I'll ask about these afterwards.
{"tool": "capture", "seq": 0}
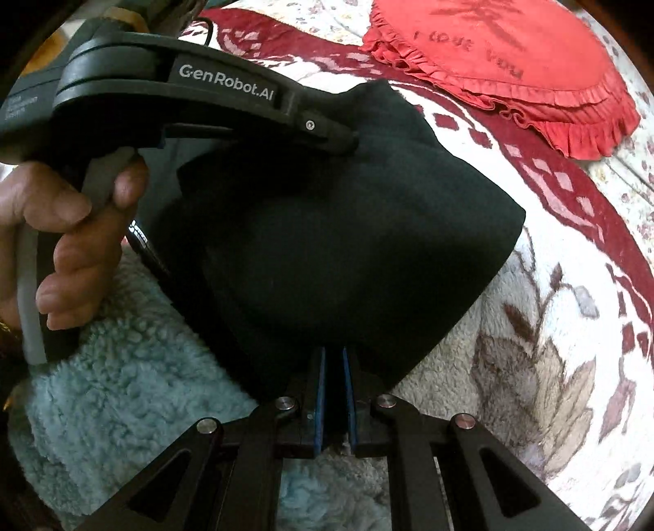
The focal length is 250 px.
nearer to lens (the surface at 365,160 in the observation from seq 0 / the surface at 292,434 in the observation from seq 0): the surface at 292,434 in the observation from seq 0
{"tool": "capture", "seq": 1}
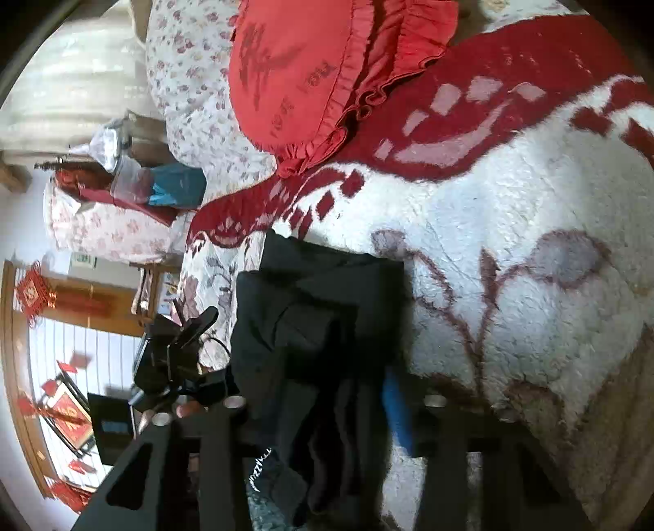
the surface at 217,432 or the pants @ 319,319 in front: the surface at 217,432
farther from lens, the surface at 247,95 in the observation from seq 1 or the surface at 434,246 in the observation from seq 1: the surface at 247,95 in the observation from seq 1
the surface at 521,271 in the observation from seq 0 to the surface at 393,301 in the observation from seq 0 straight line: 0.09 m
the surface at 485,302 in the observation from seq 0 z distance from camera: 0.12 m
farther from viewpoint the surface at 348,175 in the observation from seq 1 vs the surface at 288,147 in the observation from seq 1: the surface at 288,147 in the observation from seq 1
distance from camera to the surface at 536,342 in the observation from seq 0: 0.11 m
